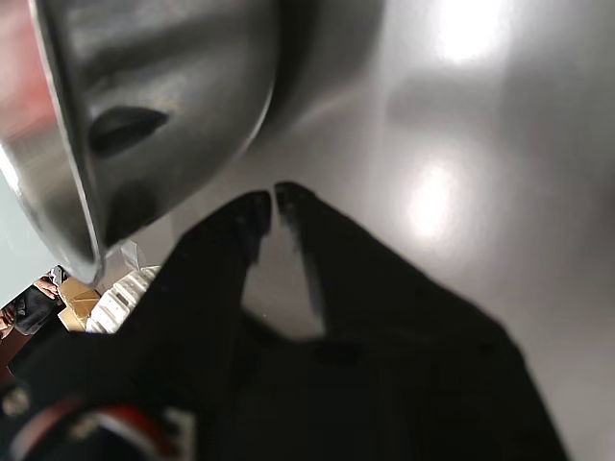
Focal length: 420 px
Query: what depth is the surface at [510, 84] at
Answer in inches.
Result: About 4.4 inches.
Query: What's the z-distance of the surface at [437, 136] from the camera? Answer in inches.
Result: It's 5.5 inches away.
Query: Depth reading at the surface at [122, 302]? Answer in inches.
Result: The surface at [122, 302] sits about 10.8 inches away.
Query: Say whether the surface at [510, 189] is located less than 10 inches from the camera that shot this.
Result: yes
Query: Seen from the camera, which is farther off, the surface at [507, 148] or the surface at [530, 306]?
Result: Looks like the surface at [530, 306].
